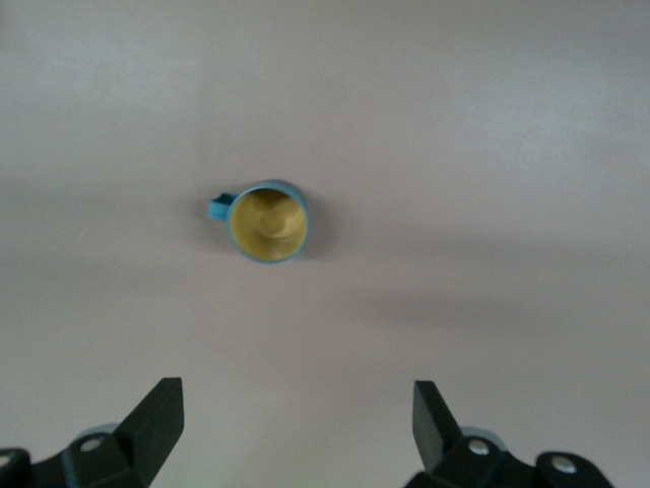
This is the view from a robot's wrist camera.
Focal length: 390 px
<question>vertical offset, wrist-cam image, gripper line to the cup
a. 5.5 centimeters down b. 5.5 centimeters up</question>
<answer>b. 5.5 centimeters up</answer>
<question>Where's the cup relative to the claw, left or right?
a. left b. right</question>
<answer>a. left</answer>
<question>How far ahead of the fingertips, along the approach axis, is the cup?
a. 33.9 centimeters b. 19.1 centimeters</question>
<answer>a. 33.9 centimeters</answer>
